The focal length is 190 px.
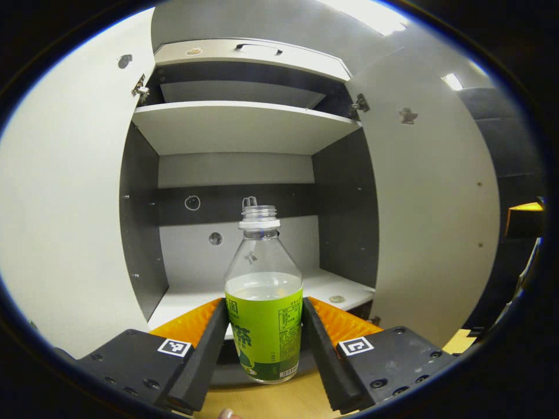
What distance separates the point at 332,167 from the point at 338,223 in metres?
0.191

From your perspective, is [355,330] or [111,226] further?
[111,226]

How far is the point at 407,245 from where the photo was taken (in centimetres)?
29.6

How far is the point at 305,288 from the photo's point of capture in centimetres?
46.5

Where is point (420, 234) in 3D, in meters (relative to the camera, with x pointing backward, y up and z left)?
(-0.269, -0.049, -0.263)

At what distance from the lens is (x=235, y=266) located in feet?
0.411

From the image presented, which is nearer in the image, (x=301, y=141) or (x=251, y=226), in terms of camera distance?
(x=251, y=226)

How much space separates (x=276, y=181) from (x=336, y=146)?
8.88 inches

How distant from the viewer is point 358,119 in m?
0.384

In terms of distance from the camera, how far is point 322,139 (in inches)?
19.26

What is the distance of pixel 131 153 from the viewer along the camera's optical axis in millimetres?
263

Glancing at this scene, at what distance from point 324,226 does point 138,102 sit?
2.086ft

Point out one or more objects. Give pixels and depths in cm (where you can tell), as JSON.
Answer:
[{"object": "open cabinet", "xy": [241, 125], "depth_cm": 37.2}, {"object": "wooden tabletop", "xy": [270, 401]}, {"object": "uncapped green-labelled bottle", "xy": [263, 302], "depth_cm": 10.6}]

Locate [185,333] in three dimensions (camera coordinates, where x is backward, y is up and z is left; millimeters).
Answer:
(-74, -82, 52)

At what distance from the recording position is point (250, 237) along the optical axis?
12.9 centimetres

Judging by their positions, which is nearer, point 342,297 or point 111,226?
point 111,226

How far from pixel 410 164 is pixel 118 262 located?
1.662 ft

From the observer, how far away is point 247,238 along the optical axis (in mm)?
130
